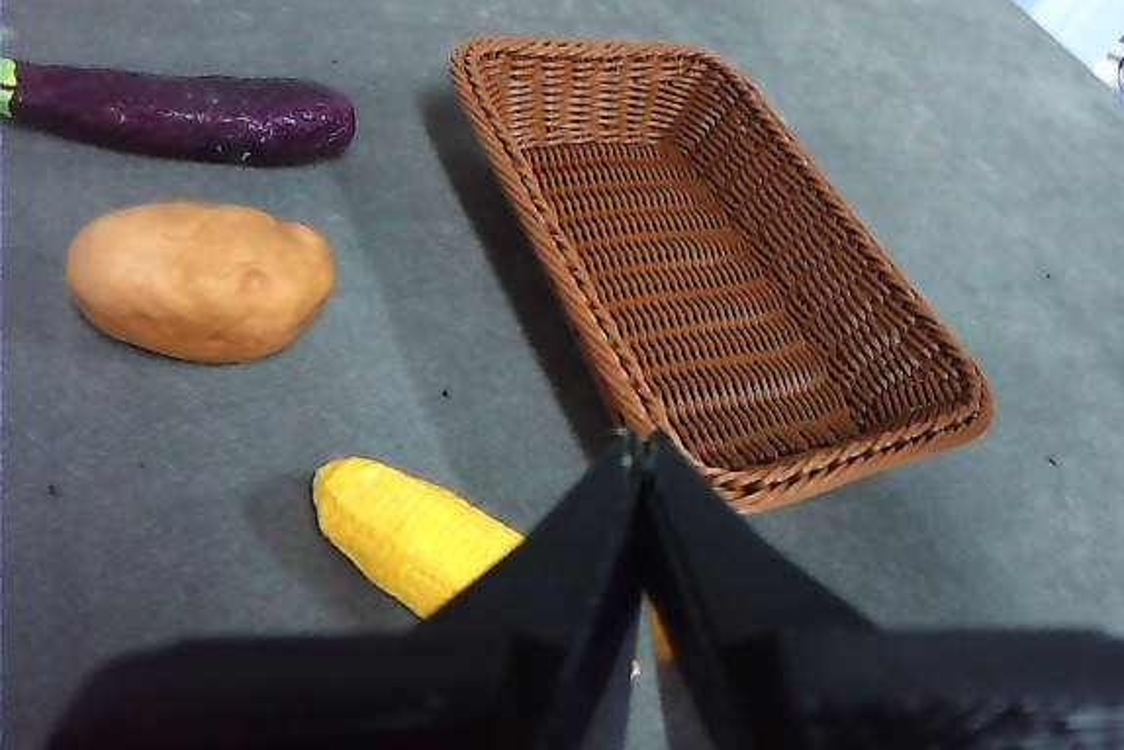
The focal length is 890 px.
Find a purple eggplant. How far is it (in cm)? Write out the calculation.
Pixel: (259, 122)
Edges: (173, 155), (178, 77)
Apparent size = √((178 − 173)² + (155 − 77)²) = 78 px
Actual size ≈ 3.7 cm
Distance from the camera = focal length × actual size / apparent size = 890 × 3.7 / 78 = 42.2 cm
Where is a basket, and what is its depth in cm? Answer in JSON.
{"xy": [750, 328], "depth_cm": 48.7}
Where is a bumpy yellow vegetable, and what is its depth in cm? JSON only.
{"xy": [412, 533], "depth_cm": 30.7}
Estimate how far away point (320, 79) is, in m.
0.51
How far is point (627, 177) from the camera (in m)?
0.54
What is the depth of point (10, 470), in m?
0.31
